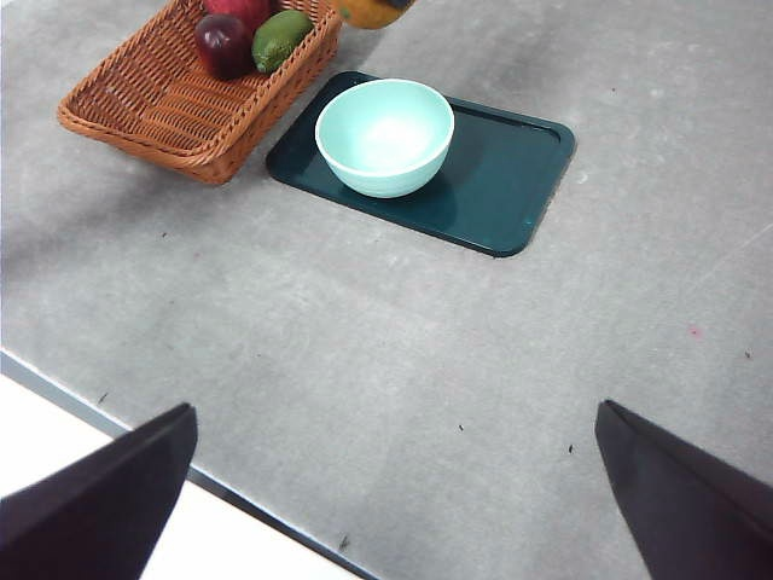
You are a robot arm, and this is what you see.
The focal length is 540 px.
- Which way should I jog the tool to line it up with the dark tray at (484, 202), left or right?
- right
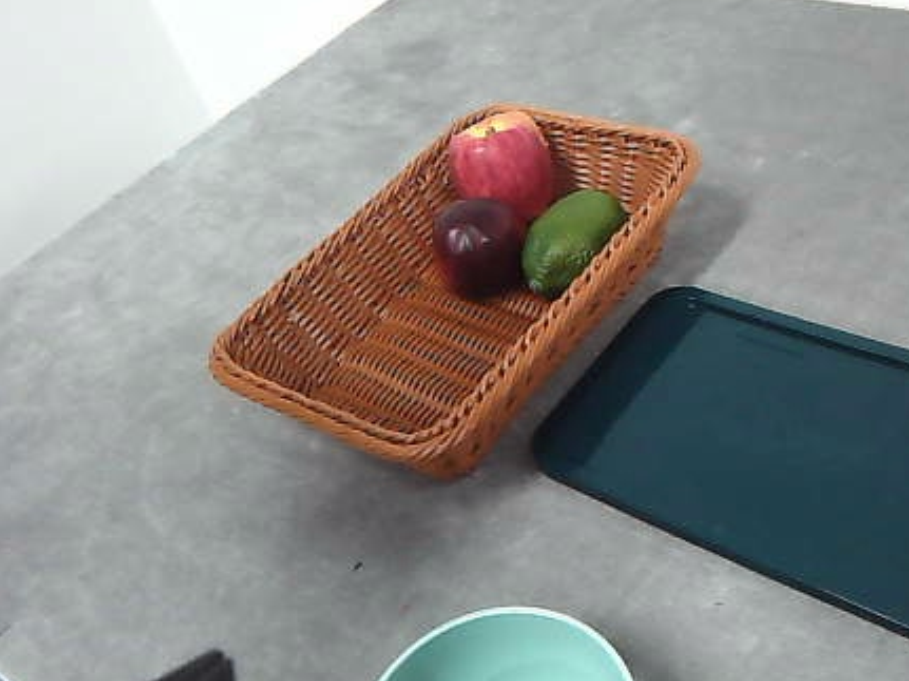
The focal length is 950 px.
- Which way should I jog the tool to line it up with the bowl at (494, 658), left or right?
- left
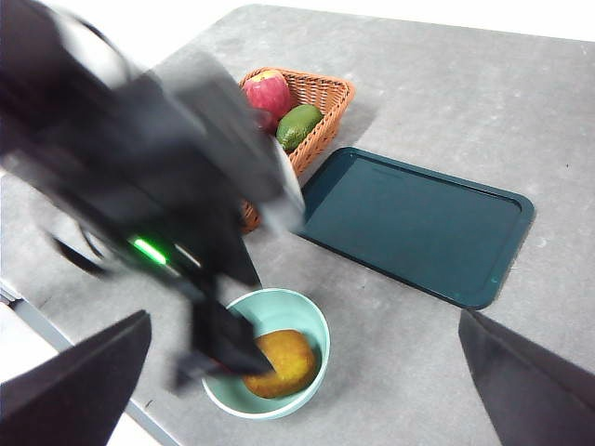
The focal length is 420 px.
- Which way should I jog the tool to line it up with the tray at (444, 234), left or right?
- right
